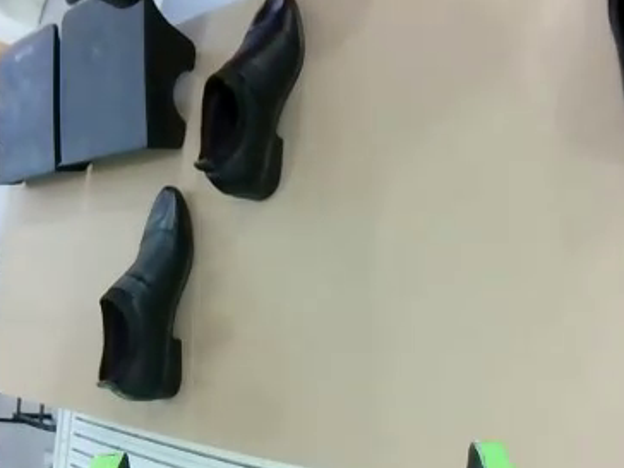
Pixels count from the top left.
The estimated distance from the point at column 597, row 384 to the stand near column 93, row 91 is 75 centimetres.
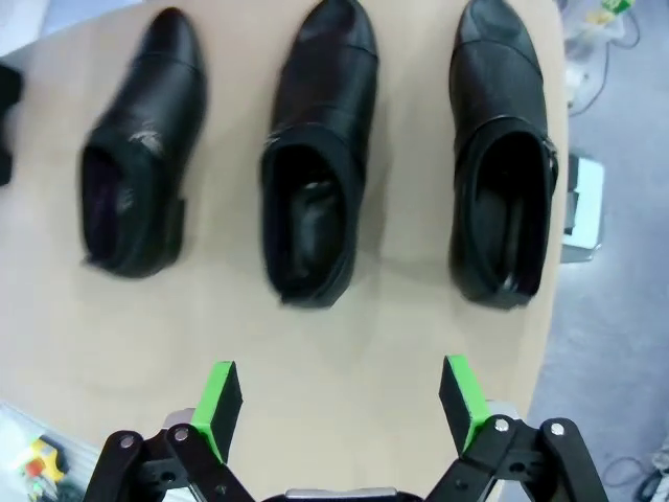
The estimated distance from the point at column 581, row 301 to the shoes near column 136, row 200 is 134 centimetres.
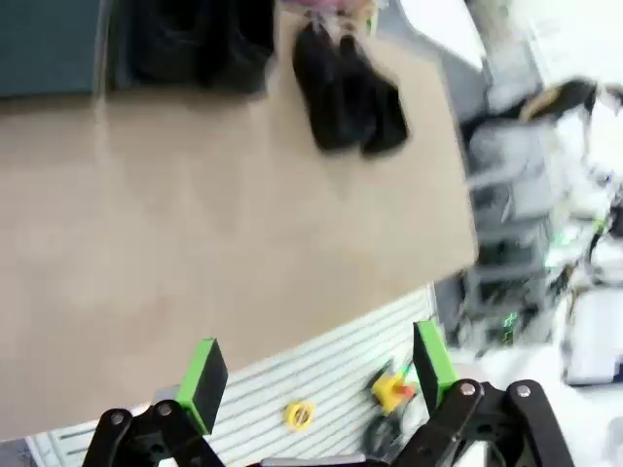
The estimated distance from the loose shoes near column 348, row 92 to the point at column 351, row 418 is 71 centimetres.
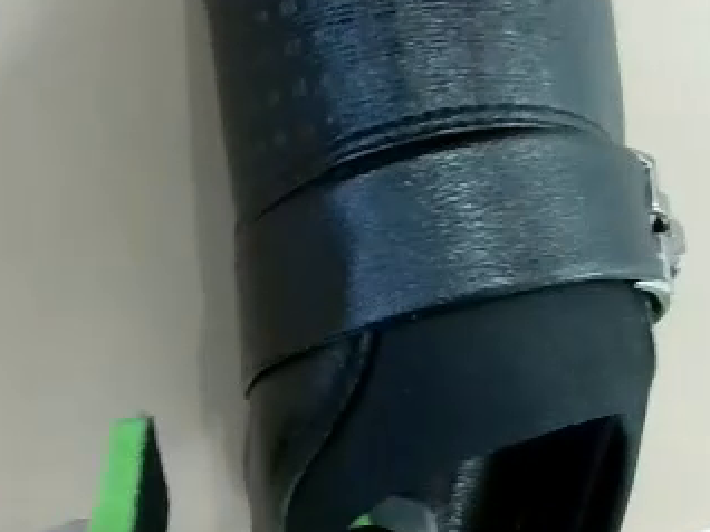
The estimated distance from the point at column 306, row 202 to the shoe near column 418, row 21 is 3 centimetres.
